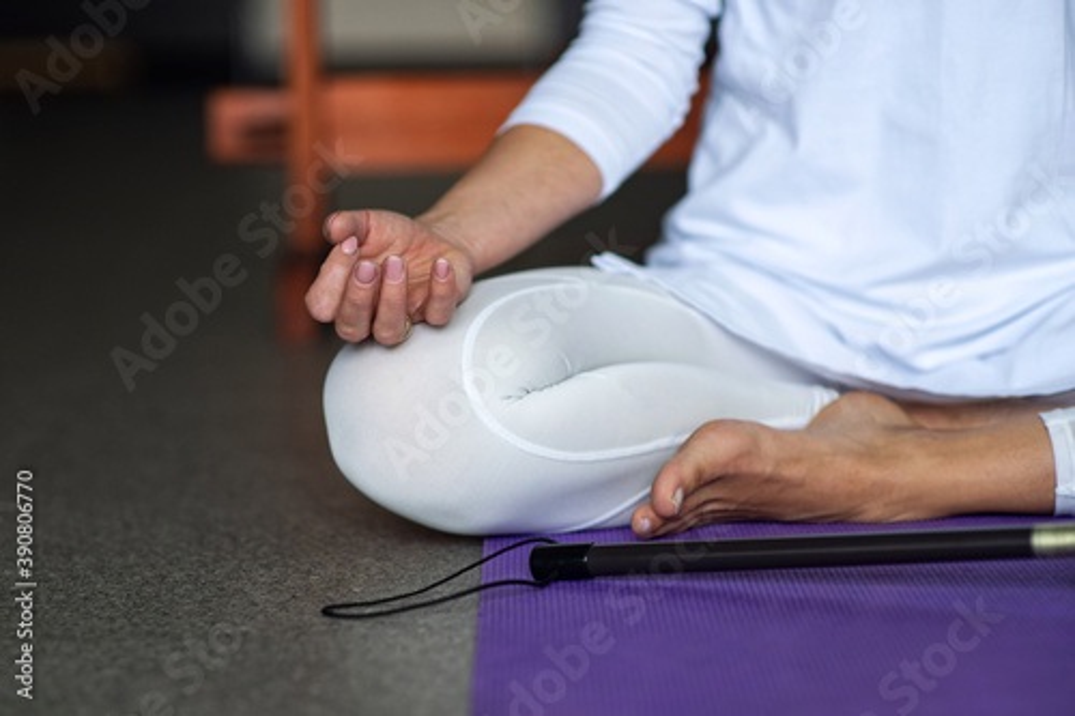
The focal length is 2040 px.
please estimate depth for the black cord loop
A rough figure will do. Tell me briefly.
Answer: Approximately 1.2 meters.
